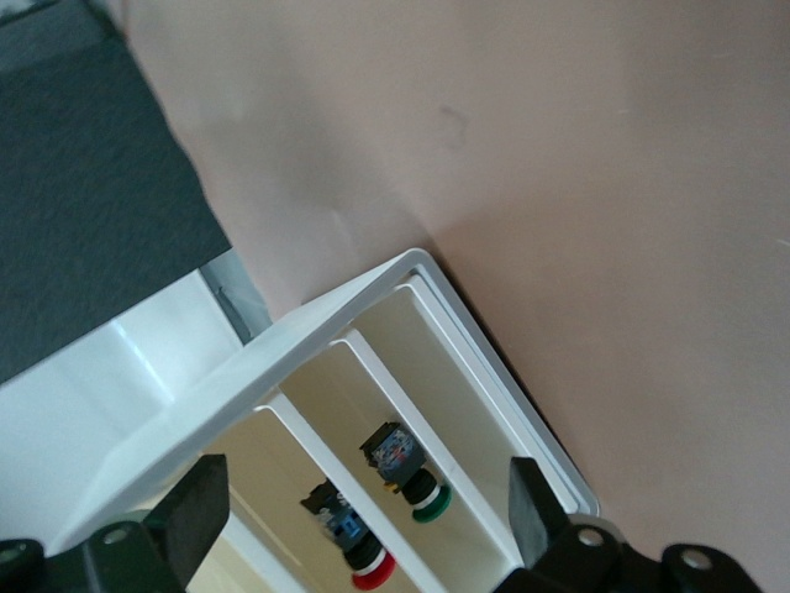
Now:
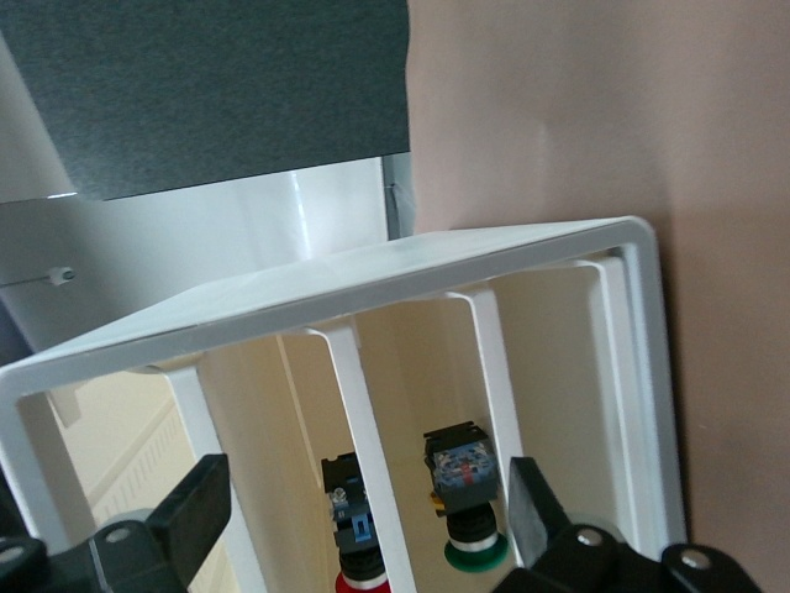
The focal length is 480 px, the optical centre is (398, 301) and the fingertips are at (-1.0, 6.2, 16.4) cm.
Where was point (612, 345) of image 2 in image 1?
[441, 327]
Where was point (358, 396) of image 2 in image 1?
[308, 433]
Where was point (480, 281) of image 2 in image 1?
[345, 326]
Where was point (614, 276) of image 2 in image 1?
[420, 287]
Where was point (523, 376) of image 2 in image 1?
[402, 374]
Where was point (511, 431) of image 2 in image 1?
[413, 412]
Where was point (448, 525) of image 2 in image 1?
[405, 496]
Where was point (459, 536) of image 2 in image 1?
[416, 499]
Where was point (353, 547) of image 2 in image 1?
[351, 544]
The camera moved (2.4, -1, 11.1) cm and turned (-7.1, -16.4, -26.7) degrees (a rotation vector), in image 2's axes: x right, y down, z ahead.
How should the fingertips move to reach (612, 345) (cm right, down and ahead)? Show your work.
Same point in image 1: (441, 327)
Lens distortion: small
Without the rotation = (441, 327) rotated by (7.1, 16.4, 26.7) degrees = (578, 320)
Disparity in x = 578 - 612 = -34 px
Pixels from centre = 578 - 398 = 180 px
Depth = (focal length × move right - pixels from centre × move ahead) / disparity = (480 × 2.4 - 180 × 11.1) / (-34) = (1152 - 1998) / (-34) = -846 / (-34) = 24.9 cm
Right of the camera = (x - centre x) × depth / focal length = (612 - 398) × 24.9 / 480 = 11.1 cm
Down from the camera = (y - centre y) × depth / focal length = (345 - 301) × 24.9 / 480 = 2.3 cm
Offset = (right, down, depth) - fingertips = (11.1, 2.3, 24.9) - (-1.0, 6.2, 16.4) = (12.1, -3.9, 8.5) cm
Would the fingertips close on that exact spot? no
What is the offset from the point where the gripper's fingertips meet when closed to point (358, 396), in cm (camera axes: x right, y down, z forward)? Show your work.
Same point in image 1: (308, 433)
Lens distortion: small
Without the rotation = (308, 433) rotated by (7.1, 16.4, 26.7) degrees = (408, 349)
Disparity in x = 408 - 358 = 50 px
Pixels from centre = 408 - 398 = 10 px
Depth = (focal length × move right - pixels from centre × move ahead) / disparity = (480 × 2.4 - 10 × 11.1) / 50 = (1152 - 111) / 50 = 1041 / 50 = 20.8 cm
Right of the camera = (x - centre x) × depth / focal length = (358 - 398) × 20.8 / 480 = -1.7 cm
Down from the camera = (y - centre y) × depth / focal length = (396 - 301) × 20.8 / 480 = 4.1 cm
Offset = (right, down, depth) - fingertips = (-1.7, 4.1, 20.8) - (-1.0, 6.2, 16.4) = (-0.7, -2.1, 4.4) cm
Would the fingertips close on that exact spot? no
